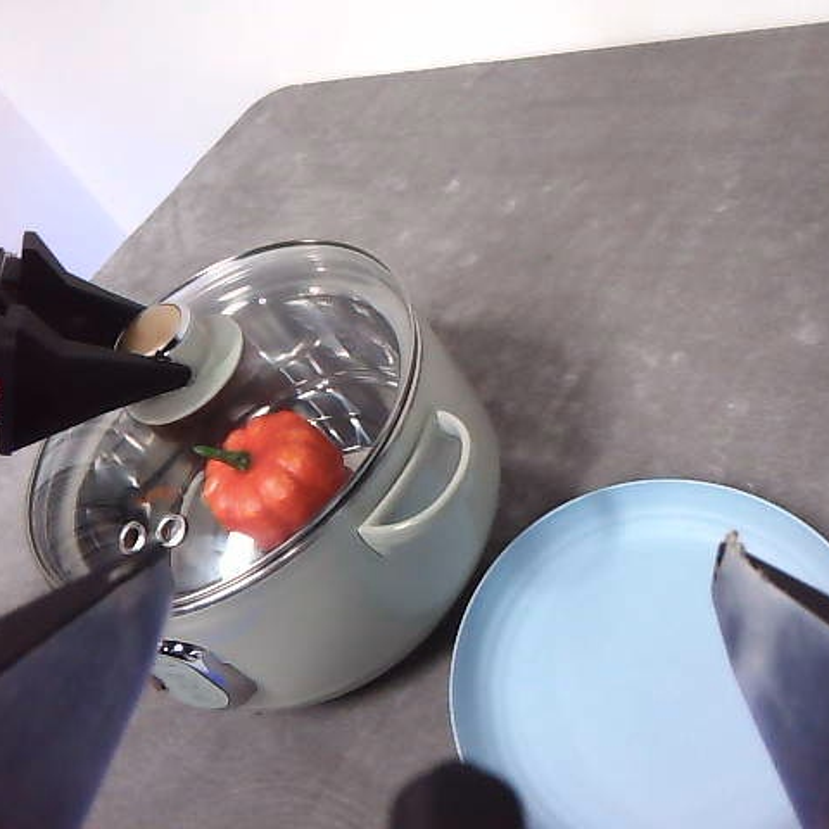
Estimate the camera's range to the pumpkin. (Unit: cm) Don't use digits.
Answer:
forty-two centimetres
need to line the fingers up with the pumpkin, which way, left or right?
Answer:
left
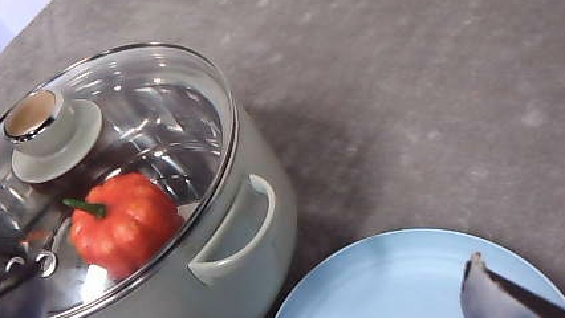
Estimate the camera's range to the pumpkin. (Unit: cm) Don't use digits.
Answer:
forty-two centimetres
need to line the fingers up with the pumpkin, which way, left or right?
Answer:
left
